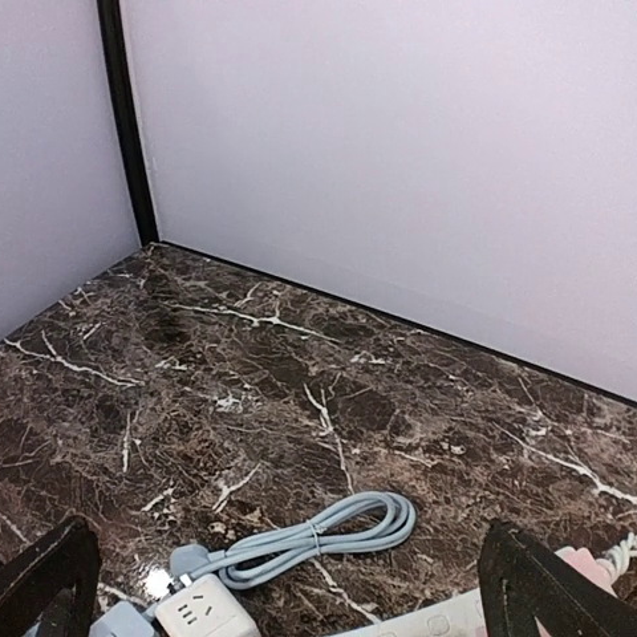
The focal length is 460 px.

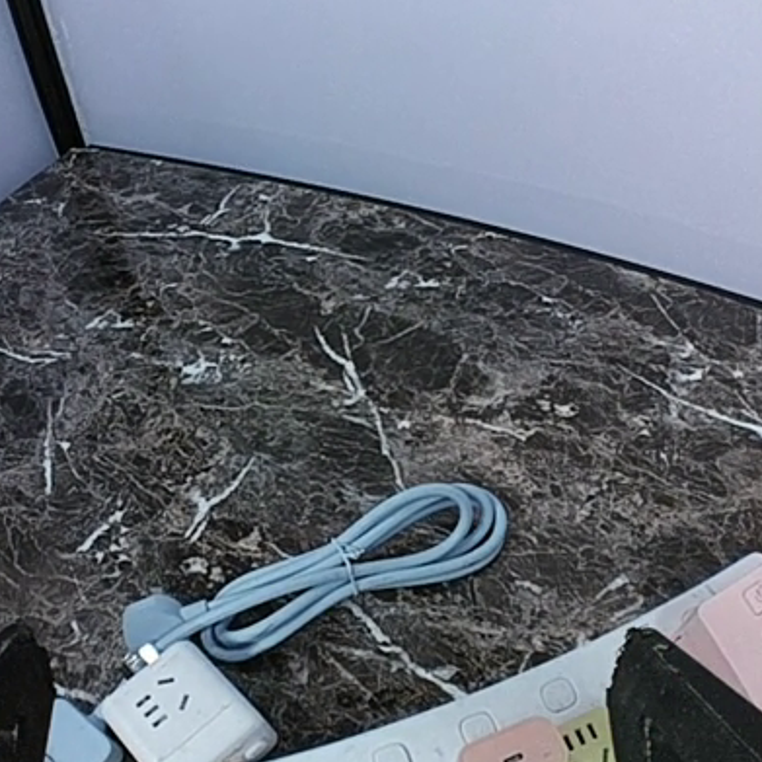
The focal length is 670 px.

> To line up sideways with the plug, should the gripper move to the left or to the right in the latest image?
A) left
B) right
A
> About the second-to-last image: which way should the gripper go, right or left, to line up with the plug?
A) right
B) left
B
